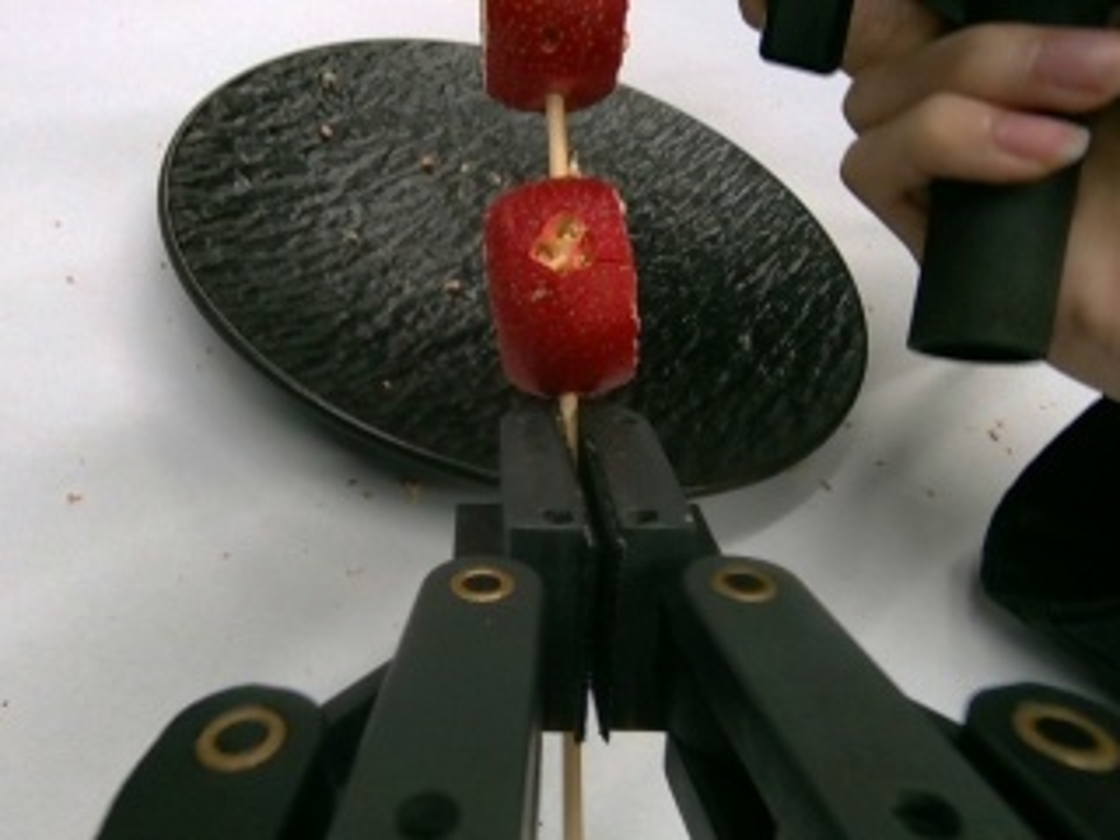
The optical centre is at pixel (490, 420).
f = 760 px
In the camera's frame, with x right, y down, z forward, what is the (x, y, z) position of the red slice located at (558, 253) in m? Answer: 0.008, -0.020, 0.089
